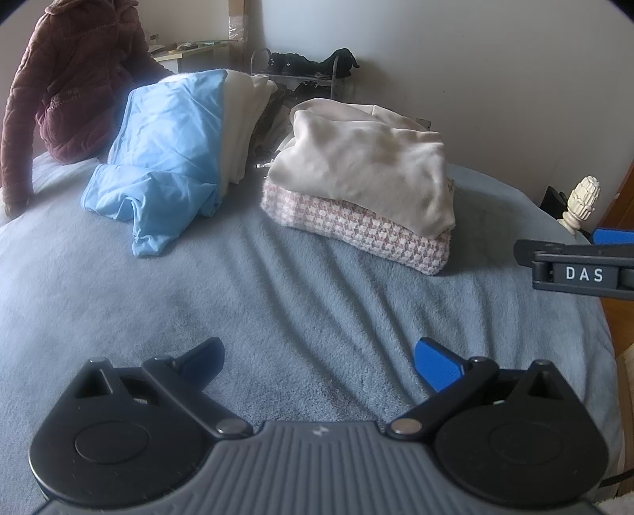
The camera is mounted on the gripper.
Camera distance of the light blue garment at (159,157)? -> 414 millimeters, roughly.
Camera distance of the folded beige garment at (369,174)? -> 326 millimeters, roughly.
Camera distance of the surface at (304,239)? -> 422 millimeters, roughly.
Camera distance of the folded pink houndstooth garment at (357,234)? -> 388 millimeters, roughly.
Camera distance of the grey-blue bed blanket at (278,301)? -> 352 millimeters, roughly.
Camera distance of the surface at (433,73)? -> 1119 millimeters, roughly.
